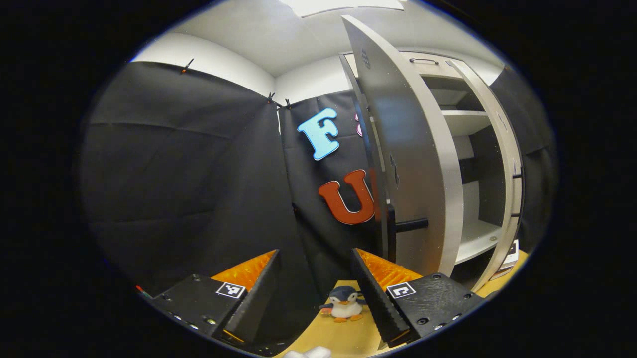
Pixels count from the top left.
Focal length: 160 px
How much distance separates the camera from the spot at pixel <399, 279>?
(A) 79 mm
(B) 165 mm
(A) 79 mm
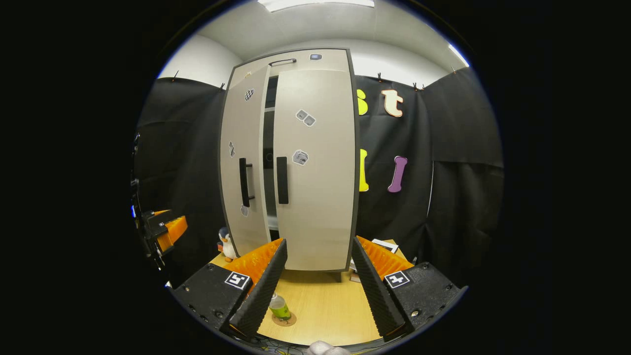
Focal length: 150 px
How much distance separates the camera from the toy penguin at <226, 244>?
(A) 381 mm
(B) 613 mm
(B) 613 mm
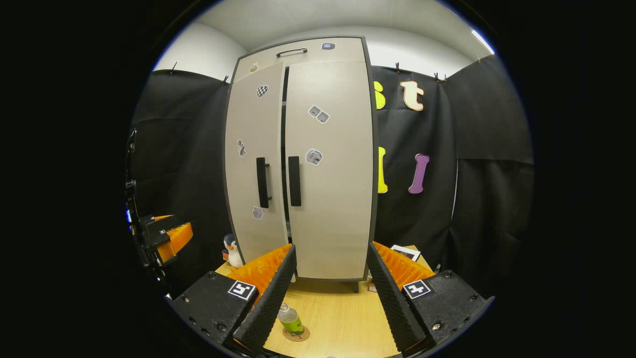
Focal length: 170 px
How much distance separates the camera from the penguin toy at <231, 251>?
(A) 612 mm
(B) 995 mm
(A) 612 mm
